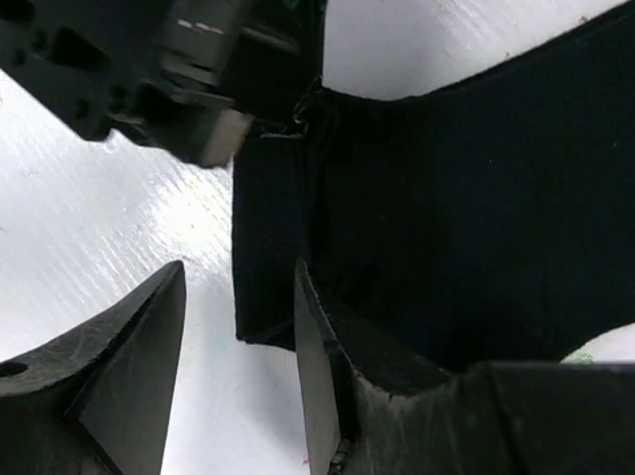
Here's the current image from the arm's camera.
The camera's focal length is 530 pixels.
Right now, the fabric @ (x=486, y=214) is 79 millimetres from the gripper tips.
